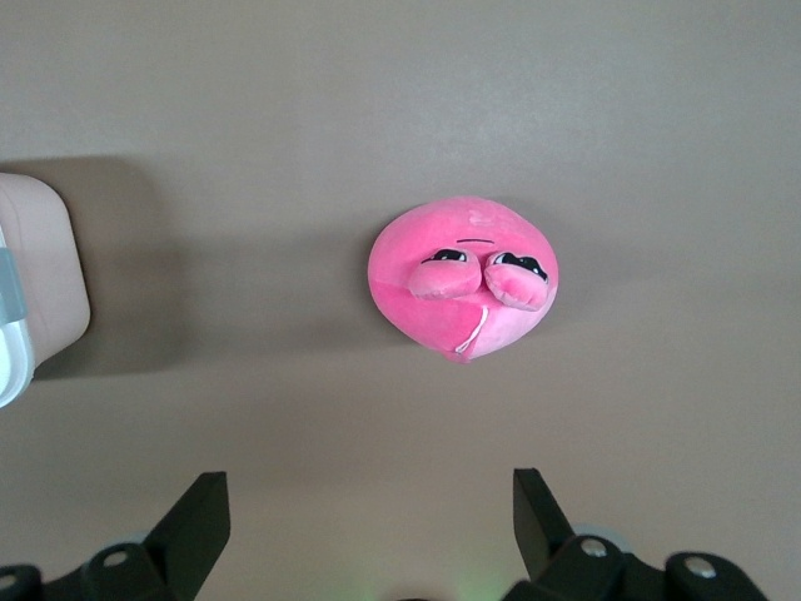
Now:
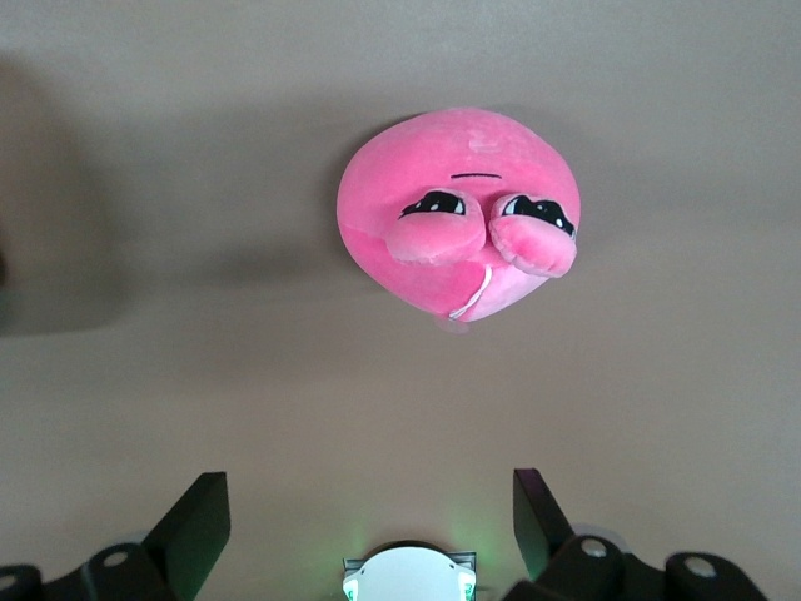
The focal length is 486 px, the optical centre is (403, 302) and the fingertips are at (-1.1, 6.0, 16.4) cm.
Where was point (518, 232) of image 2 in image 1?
[505, 275]
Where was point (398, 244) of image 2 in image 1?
[417, 283]
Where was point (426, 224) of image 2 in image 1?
[438, 267]
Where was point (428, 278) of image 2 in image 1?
[439, 317]
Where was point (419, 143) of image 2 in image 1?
[433, 218]
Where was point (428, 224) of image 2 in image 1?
[439, 267]
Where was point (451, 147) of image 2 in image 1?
[456, 221]
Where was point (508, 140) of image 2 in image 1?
[499, 218]
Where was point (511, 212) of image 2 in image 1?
[499, 262]
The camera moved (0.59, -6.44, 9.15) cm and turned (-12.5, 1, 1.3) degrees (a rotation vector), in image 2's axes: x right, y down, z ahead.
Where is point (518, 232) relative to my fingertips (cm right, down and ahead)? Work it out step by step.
Same point in image 1: (505, 275)
Lens distortion: small
With the camera's turn undone = (505, 275) rotated by (12.5, -1, -1.3) degrees = (498, 164)
Shift in y = 164 - 232 = -68 px
Pixels from centre = 164 - 302 = -138 px
Depth = (focal length * move down - pixels from centre * move ahead) / shift = (486 * (-6.44) - (-138) * 9.15) / (-68) = (-3129.84 - (-1262.7)) / (-68) = -1867.14 / (-68) = 27.5 cm
Right of the camera = (x - centre x) * depth / focal length = (518 - 403) * 27.5 / 486 = 6.5 cm
Down from the camera = (y - centre y) * depth / focal length = (232 - 302) * 27.5 / 486 = -4.0 cm
Offset = (right, down, depth) - fingertips = (6.5, -4.0, 27.5) - (-1.1, 6.0, 16.4) = (7.6, -10.0, 11.1) cm
Between the fingers? no
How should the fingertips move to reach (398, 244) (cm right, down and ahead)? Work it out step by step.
Same point in image 1: (417, 283)
Lens distortion: small
With the camera's turn undone = (417, 283) rotated by (12.5, -1, -1.3) degrees = (407, 174)
Shift in y = 174 - 244 = -70 px
Pixels from centre = 174 - 302 = -128 px
Depth = (focal length * move down - pixels from centre * move ahead) / shift = (486 * (-6.44) - (-128) * 9.15) / (-70) = (-3129.84 - (-1171.2)) / (-70) = -1958.64 / (-70) = 28.0 cm
Right of the camera = (x - centre x) * depth / focal length = (398 - 403) * 28.0 / 486 = -0.3 cm
Down from the camera = (y - centre y) * depth / focal length = (244 - 302) * 28.0 / 486 = -3.3 cm
Offset = (right, down, depth) - fingertips = (-0.3, -3.3, 28.0) - (-1.1, 6.0, 16.4) = (0.8, -9.3, 11.6) cm
Between the fingers? no
